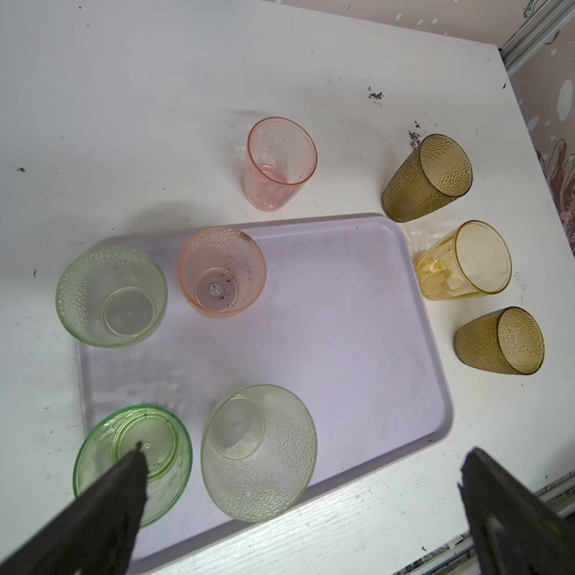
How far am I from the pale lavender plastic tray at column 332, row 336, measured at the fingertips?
11.2 inches
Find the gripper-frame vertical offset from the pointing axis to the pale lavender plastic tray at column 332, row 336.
down 5.4 inches
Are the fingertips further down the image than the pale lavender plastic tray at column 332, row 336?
yes
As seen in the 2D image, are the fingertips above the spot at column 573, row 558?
yes
